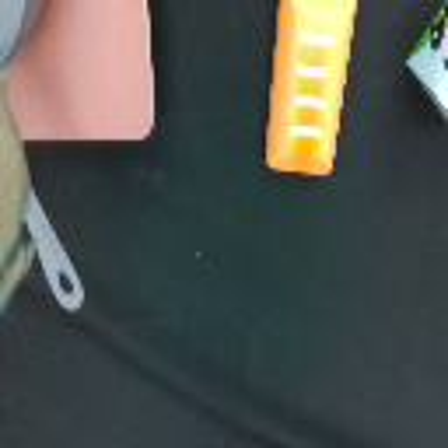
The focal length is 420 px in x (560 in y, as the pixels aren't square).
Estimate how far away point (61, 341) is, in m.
0.37
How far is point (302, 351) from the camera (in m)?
0.38
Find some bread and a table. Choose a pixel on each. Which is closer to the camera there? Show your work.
Bread: at (313, 89), depth ≈ 28.6 cm
Table: at (229, 299), depth ≈ 36.2 cm
Compare the depths: 28.6 < 36.2
Closer: bread
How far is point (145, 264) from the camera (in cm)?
35.1
